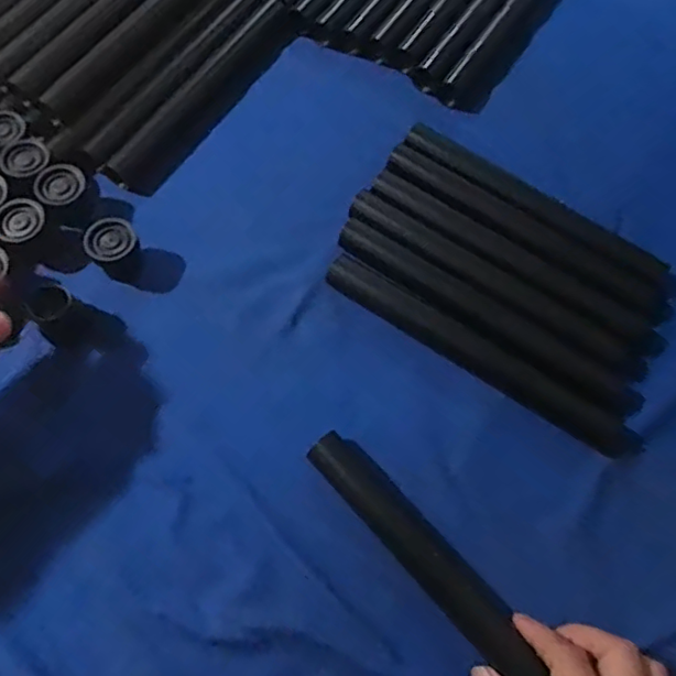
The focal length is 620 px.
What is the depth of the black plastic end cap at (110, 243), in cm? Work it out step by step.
Endpoints: (82, 240), (138, 240)
True span ≈ 4.1 cm
Span in pixels = 138 - 82 = 56 px
Depth = focal length × true span / span in pixels = 620 × 4.1 / 56 = 45.4 cm
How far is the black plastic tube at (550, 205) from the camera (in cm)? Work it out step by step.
Endpoints: (410, 132), (667, 278)
True span ≈ 22.4 cm
Span in pixels = √((667 - 410)² + (278 - 132)²) = 296 px
Depth = focal length × true span / span in pixels = 620 × 22.4 / 296 = 46.9 cm
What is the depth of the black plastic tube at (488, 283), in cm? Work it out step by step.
Endpoints: (358, 195), (643, 359)
True span ≈ 23.6 cm
Span in pixels = √((643 - 358)² + (359 - 195)²) = 329 px
Depth = focal length × true span / span in pixels = 620 × 23.6 / 329 = 44.5 cm
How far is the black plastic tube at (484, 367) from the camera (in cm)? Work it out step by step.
Endpoints: (330, 265), (637, 453)
True span ≈ 24.6 cm
Span in pixels = √((637 - 330)² + (453 - 265)²) = 360 px
Depth = focal length × true span / span in pixels = 620 × 24.6 / 360 = 42.4 cm
